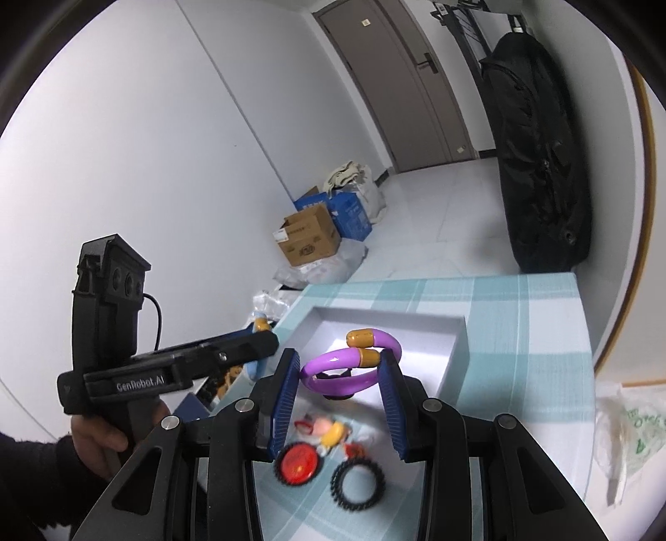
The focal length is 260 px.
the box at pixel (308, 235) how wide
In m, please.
0.29 m
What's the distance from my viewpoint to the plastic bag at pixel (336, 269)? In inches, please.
47 in
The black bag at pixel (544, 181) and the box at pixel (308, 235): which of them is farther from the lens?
The box
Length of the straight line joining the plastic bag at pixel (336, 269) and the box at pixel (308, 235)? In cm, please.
21 cm
